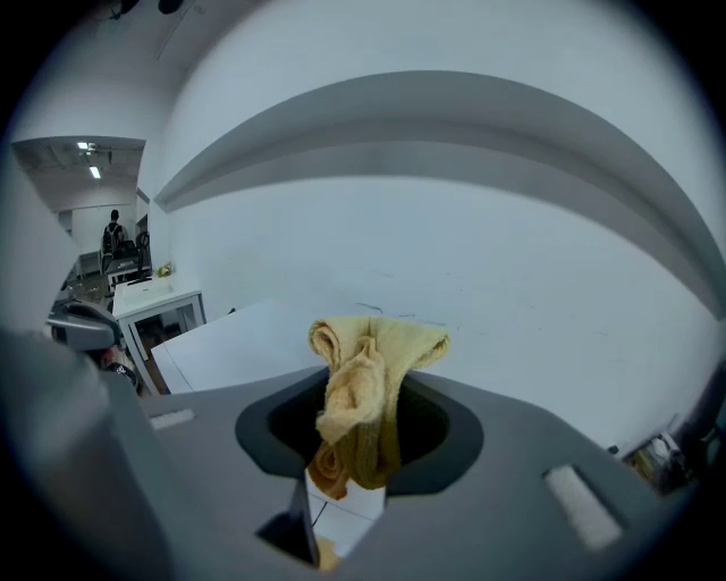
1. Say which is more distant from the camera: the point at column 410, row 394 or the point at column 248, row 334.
That's the point at column 248, row 334.
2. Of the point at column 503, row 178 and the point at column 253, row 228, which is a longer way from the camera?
The point at column 253, row 228 is the more distant one.
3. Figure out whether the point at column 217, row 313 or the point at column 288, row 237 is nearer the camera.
Going with the point at column 288, row 237.
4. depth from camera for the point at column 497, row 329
Roughly 0.360 m from the viewpoint.
